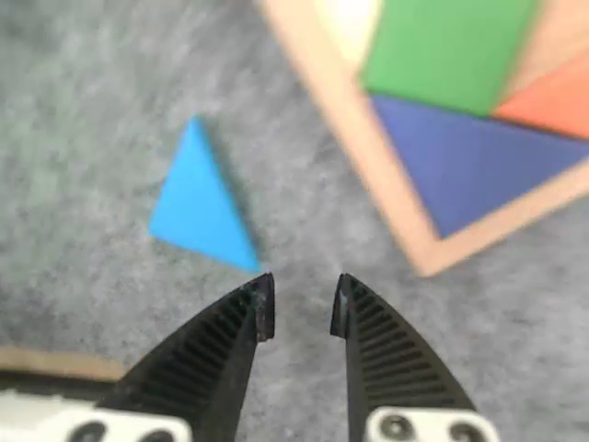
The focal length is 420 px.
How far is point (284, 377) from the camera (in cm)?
15.0
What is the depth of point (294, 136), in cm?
11.8
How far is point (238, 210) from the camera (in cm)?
12.6
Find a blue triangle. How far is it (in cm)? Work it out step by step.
Position in the image: (195, 218)
Edges: (150, 226), (228, 194)
Size in the image = √((228 − 150)² + (226 − 194)²) = 84 px
True size ≈ 2.6 cm
Depth = focal length × true size ÷ size in the image = 420 × 2.6 ÷ 84 = 13.0 cm
